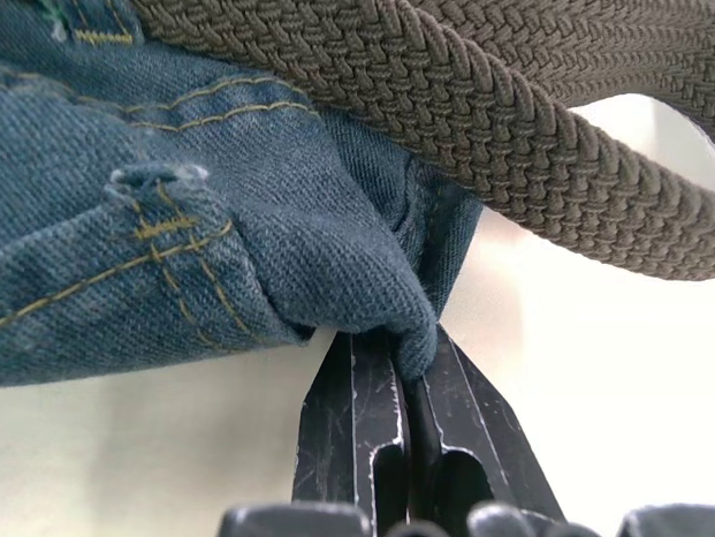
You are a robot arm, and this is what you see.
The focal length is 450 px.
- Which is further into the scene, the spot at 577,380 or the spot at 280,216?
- The spot at 577,380.
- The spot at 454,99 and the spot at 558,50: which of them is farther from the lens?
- The spot at 558,50.
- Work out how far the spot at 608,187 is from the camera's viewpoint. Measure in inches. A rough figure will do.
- 3 inches.
